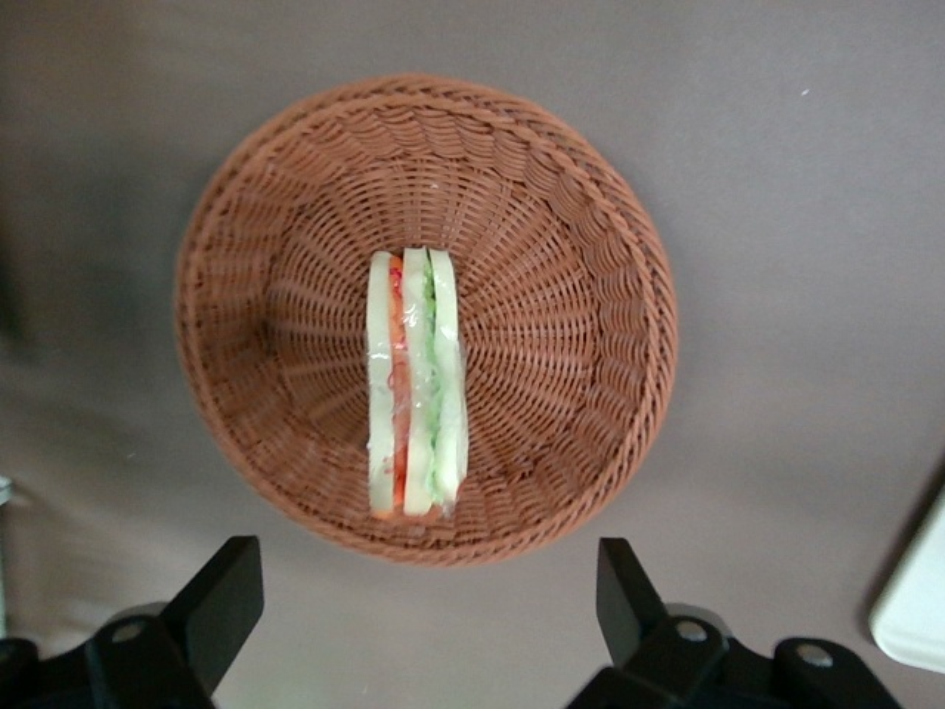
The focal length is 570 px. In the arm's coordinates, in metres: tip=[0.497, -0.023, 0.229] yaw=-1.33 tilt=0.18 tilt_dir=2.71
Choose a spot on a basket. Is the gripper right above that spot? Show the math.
Basket: pixel (392, 163)
Where the gripper would land: (492, 345)
Offset right in the image ≈ -0.059 m
Offset up in the image ≈ 0.109 m
Image right, in the arm's axes = (cos(yaw), sin(yaw)) = (cos(-1.33), sin(-1.33)) = (0.238, -0.971)
Image up, in the arm's axes = (-sin(yaw), cos(yaw)) = (0.971, 0.238)
Move = offset right × image right + offset up × image up = -0.059 × (0.238, -0.971) + 0.109 × (0.971, 0.238) = (0.092, 0.083) m
Goal = tip + move = (0.497, -0.023) + (0.092, 0.083) = (0.589, 0.060) m
Length of the move = √(0.092² + 0.083²) = 0.124 m
Lined up (within 0.02 m)? 0.124 ≥ 0.02, so no
